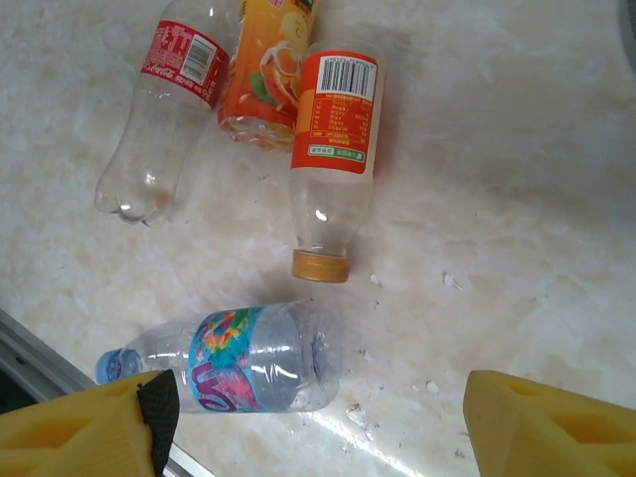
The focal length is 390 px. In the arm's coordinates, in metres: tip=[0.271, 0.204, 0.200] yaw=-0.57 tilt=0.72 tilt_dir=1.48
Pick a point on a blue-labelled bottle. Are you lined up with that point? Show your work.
Blue-labelled bottle: at (239, 359)
Going straight down, the gripper lands at: (422, 337)
Gap right in the picture ≈ -0.098 m
Gap up in the picture ≈ -0.010 m
Picture right, in the arm's axes = (cos(yaw), sin(yaw)) = (cos(-0.57), sin(-0.57)) = (0.842, -0.540)
Picture up, in the arm's axes = (-sin(yaw), cos(yaw)) = (0.540, 0.842)
Move = gap right · picture right + gap up · picture up = -0.098 · (0.842, -0.540) + (-0.010) · (0.540, 0.842) = (-0.088, 0.045) m
Target = tip + move = (0.271, 0.204) + (-0.088, 0.045) = (0.183, 0.249) m
Length of the move = √((-0.088)² + 0.045²) = 0.099 m
Lined up (within 0.02 m)? 0.099 ≥ 0.02, so no
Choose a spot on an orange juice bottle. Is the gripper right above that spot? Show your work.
Orange juice bottle: at (265, 70)
Going straight down, the gripper lands at: (422, 337)
Gap right in the picture ≈ -0.089 m
Gap up in the picture ≈ 0.183 m
Picture right, in the arm's axes = (cos(yaw), sin(yaw)) = (cos(-0.57), sin(-0.57)) = (0.842, -0.540)
Picture up, in the arm's axes = (-sin(yaw), cos(yaw)) = (0.540, 0.842)
Move = gap right · picture right + gap up · picture up = -0.089 · (0.842, -0.540) + 0.183 · (0.540, 0.842) = (0.024, 0.202) m
Target = tip + move = (0.271, 0.204) + (0.024, 0.202) = (0.295, 0.406) m
Length of the move = √(0.024² + 0.202²) = 0.203 m
Lined up (within 0.02 m)? 0.203 ≥ 0.02, so no
